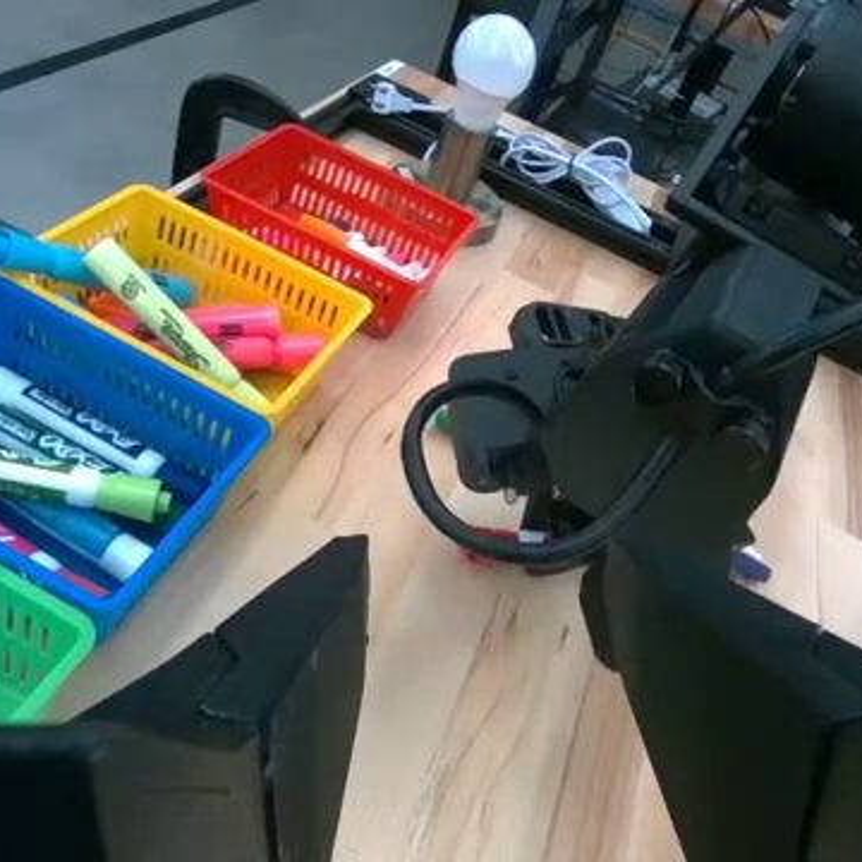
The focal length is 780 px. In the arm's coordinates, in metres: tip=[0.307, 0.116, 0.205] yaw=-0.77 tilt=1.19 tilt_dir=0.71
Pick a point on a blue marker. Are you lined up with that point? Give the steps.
Blue marker: at (17, 252)
Spot straight below the gripper: below the picture
Error right in the picture ~ -0.169 m
Error up in the picture ~ 0.244 m
Picture right, in the arm's axes = (cos(yaw), sin(yaw)) = (cos(-0.77), sin(-0.77)) = (0.718, -0.696)
Picture up, in the arm's axes = (-sin(yaw), cos(yaw)) = (0.696, 0.718)
Move = error right * picture right + error up * picture up = -0.169 * (0.718, -0.696) + 0.244 * (0.696, 0.718) = (0.048, 0.293) m
New position = tip + move = (0.307, 0.116) + (0.048, 0.293) = (0.355, 0.409) m
Length of the move = sqrt(0.048**2 + 0.293**2) = 0.297 m
Lined up (within 0.02 m)? 0.297 >= 0.02, so no
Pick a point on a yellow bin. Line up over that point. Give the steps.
Yellow bin: at (183, 243)
Spot straight below the gripper: below the picture
Error right in the picture ~ -0.114 m
Error up in the picture ~ 0.331 m
Picture right, in the arm's axes = (cos(yaw), sin(yaw)) = (cos(-0.77), sin(-0.77)) = (0.718, -0.696)
Picture up, in the arm's axes = (-sin(yaw), cos(yaw)) = (0.696, 0.718)
Move = error right * picture right + error up * picture up = -0.114 * (0.718, -0.696) + 0.331 * (0.696, 0.718) = (0.149, 0.317) m
New position = tip + move = (0.307, 0.116) + (0.149, 0.317) = (0.456, 0.433) m
Length of the move = sqrt(0.149**2 + 0.317**2) = 0.350 m
Already lined up (within 0.02 m)? 0.350 >= 0.02, so no
